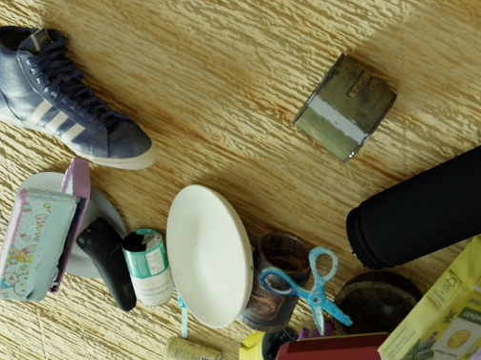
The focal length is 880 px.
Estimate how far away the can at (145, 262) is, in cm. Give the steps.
Opposite edges: (139, 228), (156, 306)
Real span across the line of sight ≈ 10.8 cm
Span in pixels = √((156 - 139)² + (306 - 228)²) = 80 px
Distance = focal length × real span / span in pixels = 880 × 10.8 / 80 = 118.8 cm
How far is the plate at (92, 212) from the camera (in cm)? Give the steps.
Opposite edges: (42, 172), (98, 279)
Real span across the line of sight ≈ 16.9 cm
Span in pixels = √((98 - 42)² + (279 - 172)²) = 121 px
Distance = focal length × real span / span in pixels = 880 × 16.9 / 121 = 122.9 cm
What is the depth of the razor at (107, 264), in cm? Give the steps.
Opposite edges: (85, 227), (135, 305)
Real span across the line of sight ≈ 12.9 cm
Span in pixels = √((135 - 85)² + (305 - 227)²) = 93 px
Distance = focal length × real span / span in pixels = 880 × 12.9 / 93 = 122.1 cm
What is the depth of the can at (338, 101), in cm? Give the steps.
Opposite edges: (372, 71), (319, 144)
Real span across the line of sight ≈ 9.4 cm
Span in pixels = √((372 - 319)² + (144 - 71)²) = 90 px
Distance = focal length × real span / span in pixels = 880 × 9.4 / 90 = 91.9 cm
